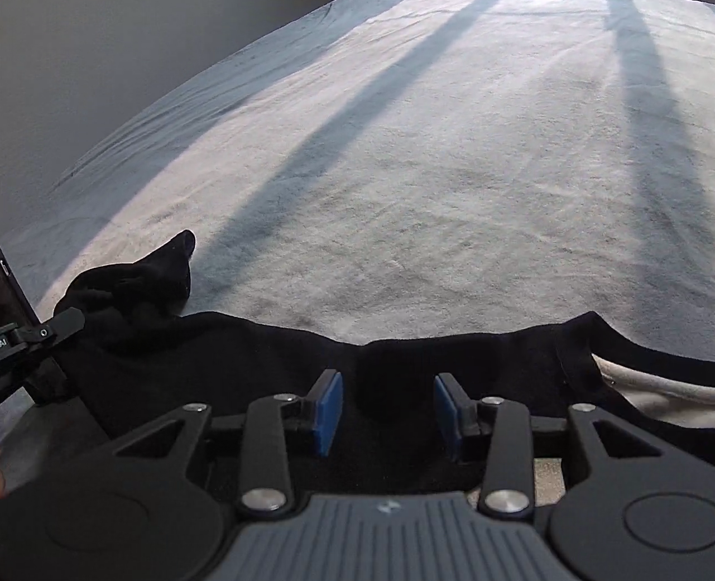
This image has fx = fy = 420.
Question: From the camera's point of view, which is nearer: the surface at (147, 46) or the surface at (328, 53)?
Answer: The surface at (328, 53).

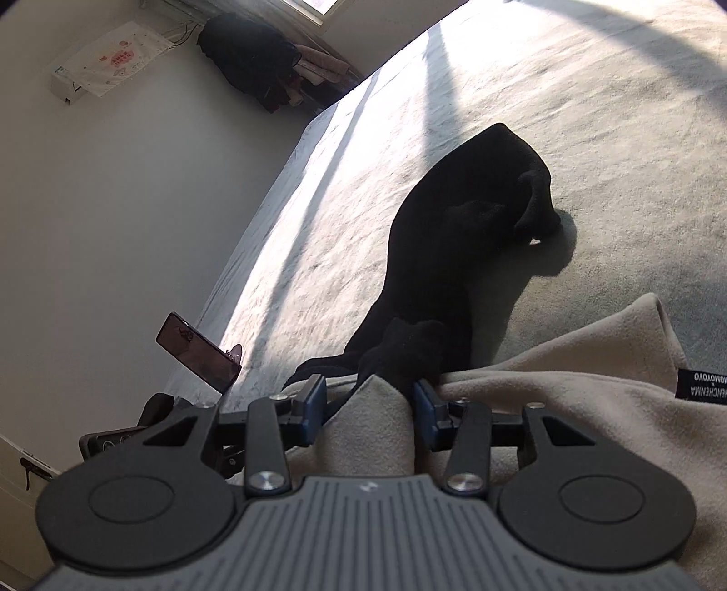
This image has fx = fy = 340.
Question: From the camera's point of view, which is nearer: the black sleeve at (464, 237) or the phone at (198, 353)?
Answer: The black sleeve.

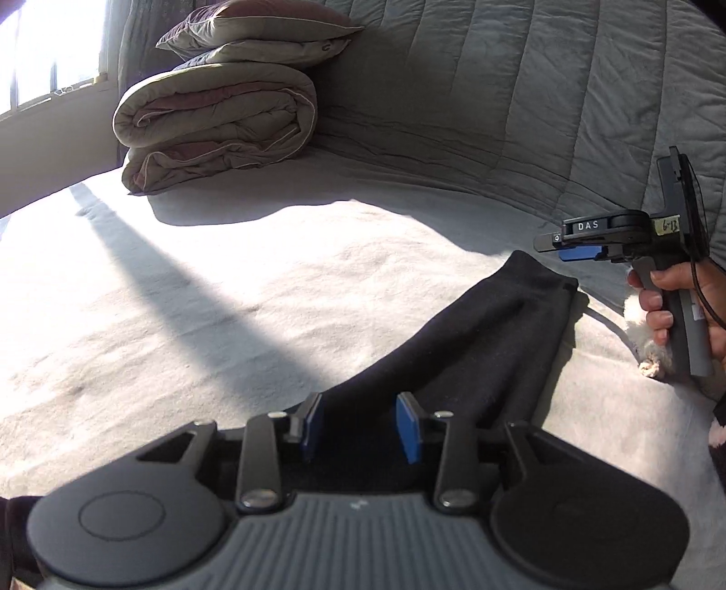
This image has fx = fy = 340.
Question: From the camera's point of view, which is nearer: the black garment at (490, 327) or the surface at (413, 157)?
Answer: The black garment at (490, 327).

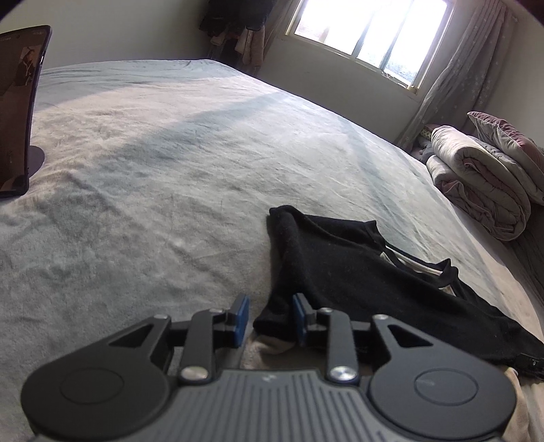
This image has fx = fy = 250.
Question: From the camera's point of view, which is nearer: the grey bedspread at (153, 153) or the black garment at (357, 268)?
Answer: The black garment.

